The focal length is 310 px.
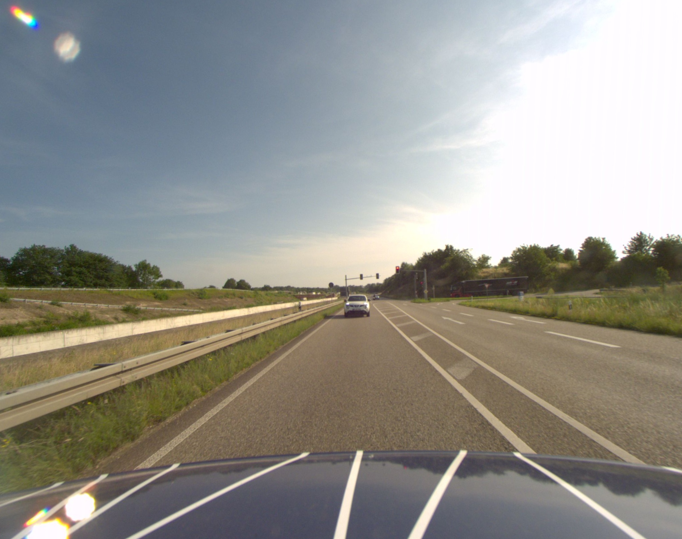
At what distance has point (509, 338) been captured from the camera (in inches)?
389

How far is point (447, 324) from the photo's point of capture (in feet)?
47.7

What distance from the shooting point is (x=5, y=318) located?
41.8 metres

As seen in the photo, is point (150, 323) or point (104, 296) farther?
point (104, 296)

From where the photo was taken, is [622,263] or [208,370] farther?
[622,263]

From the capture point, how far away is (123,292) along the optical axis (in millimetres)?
78847

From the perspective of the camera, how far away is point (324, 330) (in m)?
14.4

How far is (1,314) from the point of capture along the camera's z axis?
4219 centimetres

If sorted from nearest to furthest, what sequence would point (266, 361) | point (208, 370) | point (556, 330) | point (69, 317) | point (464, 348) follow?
point (208, 370), point (266, 361), point (464, 348), point (556, 330), point (69, 317)

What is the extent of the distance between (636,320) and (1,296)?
67.5m

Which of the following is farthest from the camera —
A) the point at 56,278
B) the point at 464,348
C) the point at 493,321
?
the point at 56,278

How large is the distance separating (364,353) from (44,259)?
104250 mm

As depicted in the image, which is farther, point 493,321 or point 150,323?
point 150,323

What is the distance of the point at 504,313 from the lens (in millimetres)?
21660

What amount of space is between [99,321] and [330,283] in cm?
3495

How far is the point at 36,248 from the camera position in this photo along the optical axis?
8171 centimetres

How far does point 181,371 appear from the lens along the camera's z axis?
530 centimetres

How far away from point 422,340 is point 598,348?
4869mm

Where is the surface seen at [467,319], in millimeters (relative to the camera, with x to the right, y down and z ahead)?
(7558, 2942, 17460)

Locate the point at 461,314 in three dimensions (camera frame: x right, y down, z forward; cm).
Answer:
(859, 320, 2089)

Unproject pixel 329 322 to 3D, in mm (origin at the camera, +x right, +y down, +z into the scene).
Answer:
(-601, 3227, 18267)

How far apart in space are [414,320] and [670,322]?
34.0 feet

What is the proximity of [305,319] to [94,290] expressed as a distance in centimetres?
7653
